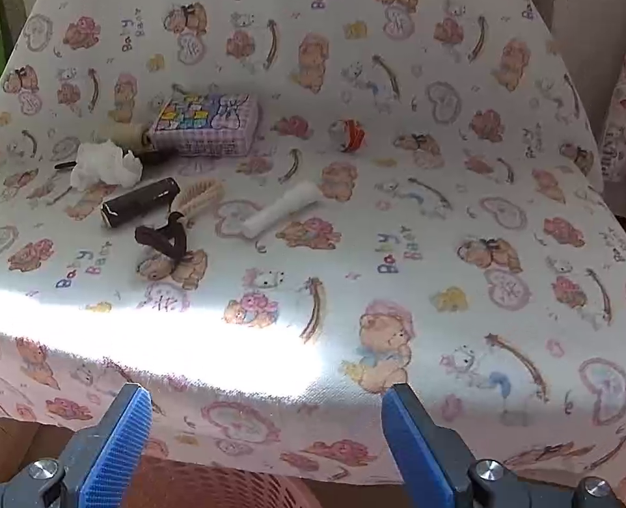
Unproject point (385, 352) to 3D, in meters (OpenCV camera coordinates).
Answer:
(0.029, 0.039, 0.154)

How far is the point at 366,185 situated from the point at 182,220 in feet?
0.382

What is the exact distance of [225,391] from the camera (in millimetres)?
146

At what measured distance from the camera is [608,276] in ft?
0.639

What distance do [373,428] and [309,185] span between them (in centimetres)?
14.1

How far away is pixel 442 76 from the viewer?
295mm

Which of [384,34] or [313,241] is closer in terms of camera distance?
[313,241]

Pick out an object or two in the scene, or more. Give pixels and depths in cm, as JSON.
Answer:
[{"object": "small white roll", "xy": [284, 207], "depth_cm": 22.1}, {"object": "small brush", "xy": [203, 198], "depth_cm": 23.4}]

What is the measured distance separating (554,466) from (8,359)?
0.292 metres

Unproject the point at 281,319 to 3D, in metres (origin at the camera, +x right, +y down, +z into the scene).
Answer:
(-0.013, 0.028, 0.168)

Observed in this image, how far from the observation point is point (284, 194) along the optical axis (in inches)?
9.54

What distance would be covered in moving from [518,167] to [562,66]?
0.337 ft

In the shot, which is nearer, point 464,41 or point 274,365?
point 274,365

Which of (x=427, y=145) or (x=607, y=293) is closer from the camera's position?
(x=607, y=293)

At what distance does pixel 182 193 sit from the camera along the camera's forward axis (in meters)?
0.238

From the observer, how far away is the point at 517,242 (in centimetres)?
21.4

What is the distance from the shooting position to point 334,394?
143 millimetres

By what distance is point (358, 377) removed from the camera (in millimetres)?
147
